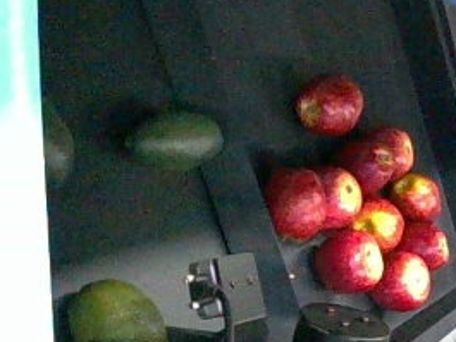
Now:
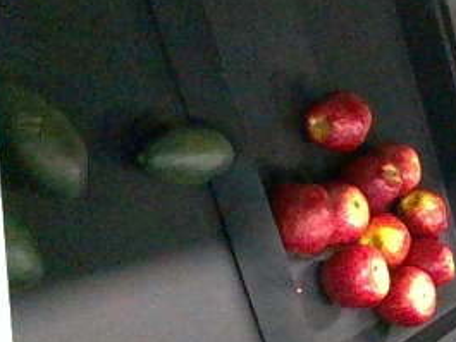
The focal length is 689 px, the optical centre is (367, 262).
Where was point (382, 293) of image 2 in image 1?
[376, 277]
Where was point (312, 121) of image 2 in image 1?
[302, 105]
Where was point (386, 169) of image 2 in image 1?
[378, 153]
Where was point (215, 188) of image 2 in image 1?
[205, 173]
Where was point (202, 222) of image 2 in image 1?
[192, 208]
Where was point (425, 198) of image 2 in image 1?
[419, 182]
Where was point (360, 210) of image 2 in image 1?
[352, 195]
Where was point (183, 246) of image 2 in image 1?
[173, 233]
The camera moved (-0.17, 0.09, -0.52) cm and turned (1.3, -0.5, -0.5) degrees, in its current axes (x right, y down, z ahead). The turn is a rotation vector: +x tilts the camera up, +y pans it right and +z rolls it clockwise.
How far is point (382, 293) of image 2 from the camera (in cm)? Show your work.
In image 1: (376, 277)
Lens distortion: small
Without the rotation = (376, 277) rotated by (-1.3, 0.5, 0.5) degrees = (382, 293)
Disparity in x = 382 − 382 = 0 px, too small to triangulate
Depth ≈ 77.8 cm
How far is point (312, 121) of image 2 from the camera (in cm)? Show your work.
In image 1: (302, 105)
Lens distortion: small
Without the rotation = (302, 105) rotated by (-1.3, 0.5, 0.5) degrees = (310, 121)
Disparity in x = 310 − 312 = -2 px, too small to triangulate
Depth ≈ 78.1 cm
